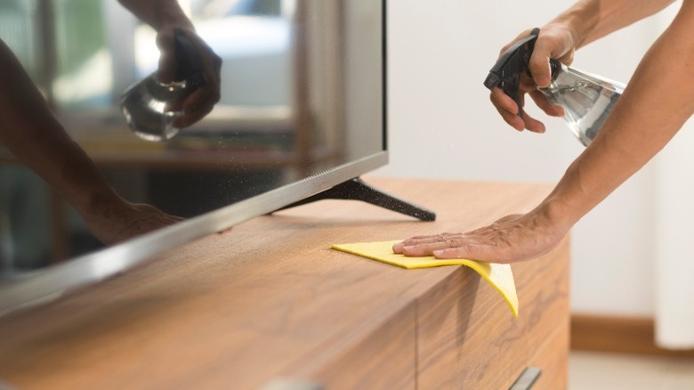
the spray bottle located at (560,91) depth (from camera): 1776 millimeters.
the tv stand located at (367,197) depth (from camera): 1825 millimeters.
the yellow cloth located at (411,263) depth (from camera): 1517 millimeters.
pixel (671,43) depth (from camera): 1546 millimeters.
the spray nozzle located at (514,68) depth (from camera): 1727 millimeters.
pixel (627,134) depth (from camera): 1573 millimeters.
